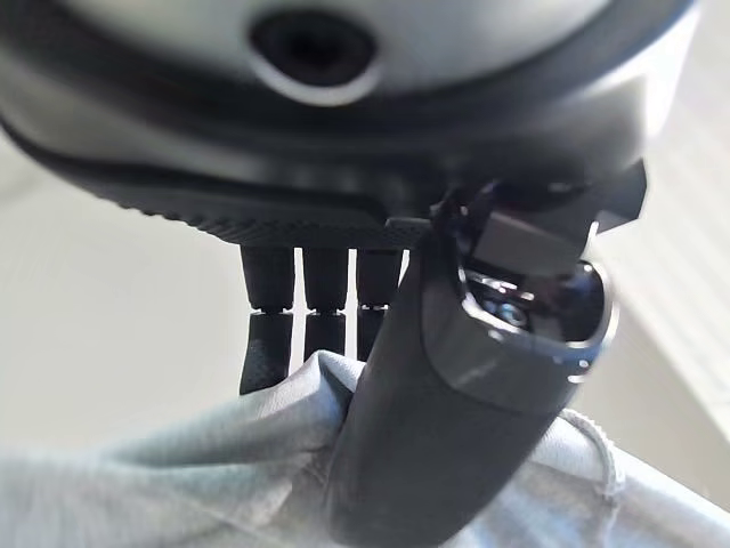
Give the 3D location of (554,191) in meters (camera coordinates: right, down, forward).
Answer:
(0.031, -0.017, 0.061)

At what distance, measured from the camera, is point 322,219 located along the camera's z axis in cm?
7.0

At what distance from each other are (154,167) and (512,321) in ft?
0.22

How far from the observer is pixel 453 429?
7.5 cm

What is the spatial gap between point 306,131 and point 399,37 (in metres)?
0.02

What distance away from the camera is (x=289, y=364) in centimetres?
13.5

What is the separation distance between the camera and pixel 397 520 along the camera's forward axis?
0.10 metres

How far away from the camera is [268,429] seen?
0.380 feet

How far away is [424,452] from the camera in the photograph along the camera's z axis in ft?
0.27

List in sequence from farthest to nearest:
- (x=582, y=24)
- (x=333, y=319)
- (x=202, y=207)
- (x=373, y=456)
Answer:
(x=333, y=319) > (x=373, y=456) > (x=202, y=207) > (x=582, y=24)

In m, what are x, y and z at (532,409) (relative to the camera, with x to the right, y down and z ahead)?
(0.029, 0.024, 0.067)

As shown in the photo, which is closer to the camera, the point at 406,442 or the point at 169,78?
the point at 169,78

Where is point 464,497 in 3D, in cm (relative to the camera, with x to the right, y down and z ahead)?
(2.3, 5.7, 9.4)

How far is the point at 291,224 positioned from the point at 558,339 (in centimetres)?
5.7

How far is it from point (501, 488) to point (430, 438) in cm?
2.8

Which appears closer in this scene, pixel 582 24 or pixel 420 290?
pixel 582 24

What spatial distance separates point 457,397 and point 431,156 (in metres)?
0.05

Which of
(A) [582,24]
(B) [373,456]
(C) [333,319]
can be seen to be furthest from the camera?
(C) [333,319]

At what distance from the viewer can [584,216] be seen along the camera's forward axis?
0.204 ft

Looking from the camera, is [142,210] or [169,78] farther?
[142,210]

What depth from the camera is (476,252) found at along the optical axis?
0.06 metres

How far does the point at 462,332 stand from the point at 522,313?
0.01m

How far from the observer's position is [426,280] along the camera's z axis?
0.221 ft
